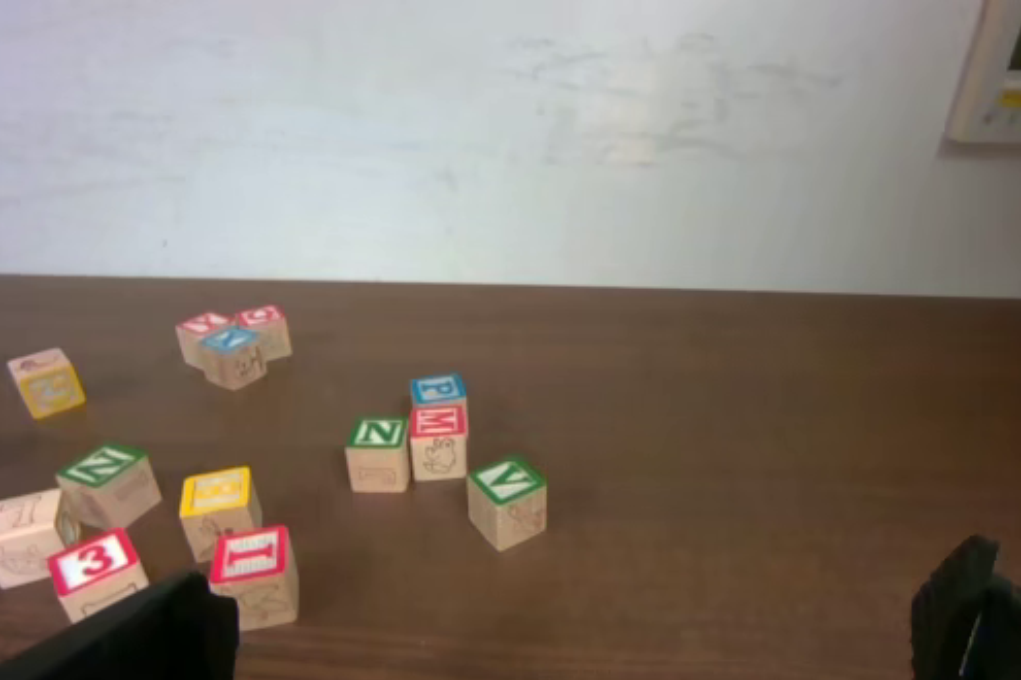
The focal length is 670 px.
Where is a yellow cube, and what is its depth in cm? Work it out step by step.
Position in the image: (46, 380)
Edge pixels: (35, 353), (60, 411)
Size in pixels = √((60 - 35)² + (411 - 353)²) = 63 px
Actual size ≈ 4.1 cm
Depth = focal length · actual size / size in pixels = 670 · 4.1 / 63 = 43.6 cm
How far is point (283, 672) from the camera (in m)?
0.27
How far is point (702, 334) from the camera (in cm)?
55.0
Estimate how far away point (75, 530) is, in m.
0.32
